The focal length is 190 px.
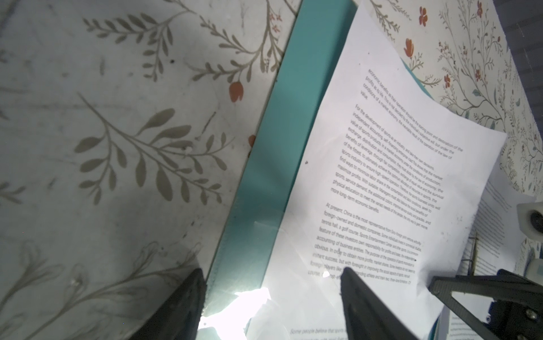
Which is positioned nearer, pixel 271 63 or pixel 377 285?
pixel 271 63

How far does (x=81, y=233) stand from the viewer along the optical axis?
0.07 metres

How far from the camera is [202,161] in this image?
9.5 centimetres

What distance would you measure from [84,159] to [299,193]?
4.16 inches

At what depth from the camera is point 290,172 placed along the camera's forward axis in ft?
0.39

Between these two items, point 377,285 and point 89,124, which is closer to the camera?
point 89,124

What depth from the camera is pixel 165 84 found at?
0.284 feet

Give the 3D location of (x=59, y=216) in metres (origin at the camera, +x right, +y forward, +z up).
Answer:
(-0.081, 0.072, -0.017)

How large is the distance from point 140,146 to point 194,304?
0.07 metres

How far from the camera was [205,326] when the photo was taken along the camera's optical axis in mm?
99

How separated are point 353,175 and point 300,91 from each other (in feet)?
0.23

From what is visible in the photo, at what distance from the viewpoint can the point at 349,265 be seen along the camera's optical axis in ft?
0.48

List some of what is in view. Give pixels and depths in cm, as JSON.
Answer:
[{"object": "sheet", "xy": [367, 176], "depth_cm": 15.2}]

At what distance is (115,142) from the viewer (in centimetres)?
7.9

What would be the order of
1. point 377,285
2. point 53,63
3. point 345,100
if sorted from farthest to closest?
point 377,285 → point 345,100 → point 53,63

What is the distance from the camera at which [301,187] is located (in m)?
0.12

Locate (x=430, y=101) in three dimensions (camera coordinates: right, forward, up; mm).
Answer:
(159, 191, 64)

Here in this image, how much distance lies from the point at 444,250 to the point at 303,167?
0.21m
